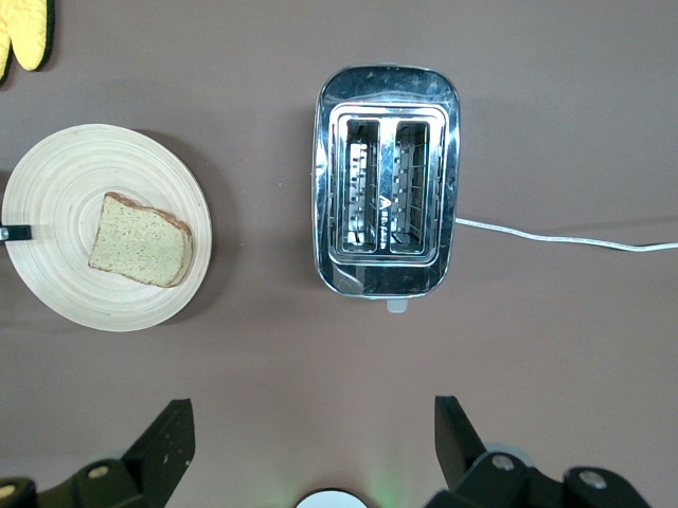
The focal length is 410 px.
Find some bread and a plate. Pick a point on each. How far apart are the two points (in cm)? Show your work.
Bread: at (142, 243), depth ≈ 60.3 cm
Plate: at (59, 182), depth ≈ 60.2 cm
Gap across the image ≈ 15.4 cm
Depth gap = 60.3 - 60.2 = 0.1 cm
Distance = √(gap across the image² + depth gap²) = √(15.4² + 0.1²) = 15.4 cm
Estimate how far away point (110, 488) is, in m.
0.097
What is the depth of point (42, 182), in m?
0.599
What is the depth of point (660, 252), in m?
0.633
